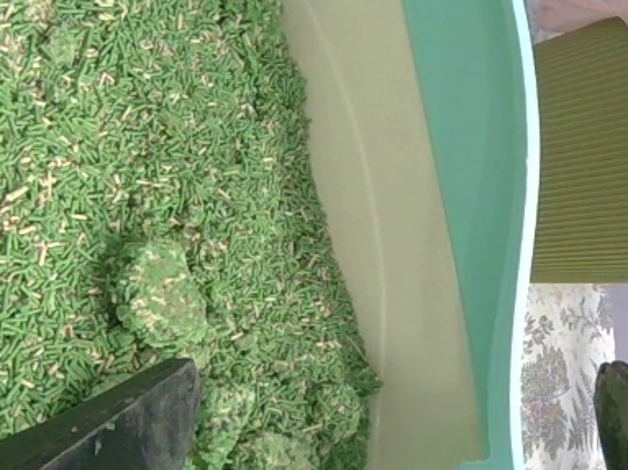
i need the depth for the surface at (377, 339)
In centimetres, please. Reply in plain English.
The surface at (377, 339) appears at a camera distance of 38.5 centimetres.
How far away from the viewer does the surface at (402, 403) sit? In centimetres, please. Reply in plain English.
The surface at (402, 403) has a depth from the camera of 38.0 centimetres.
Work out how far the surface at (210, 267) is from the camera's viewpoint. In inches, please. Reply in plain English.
Measured from the camera, the surface at (210, 267) is 13.0 inches away.
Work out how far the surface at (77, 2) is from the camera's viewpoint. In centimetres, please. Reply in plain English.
The camera is separated from the surface at (77, 2) by 31.4 centimetres.
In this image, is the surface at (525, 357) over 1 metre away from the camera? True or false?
false
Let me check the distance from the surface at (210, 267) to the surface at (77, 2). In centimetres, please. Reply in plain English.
distance from the surface at (210, 267) to the surface at (77, 2) is roughly 12.4 centimetres
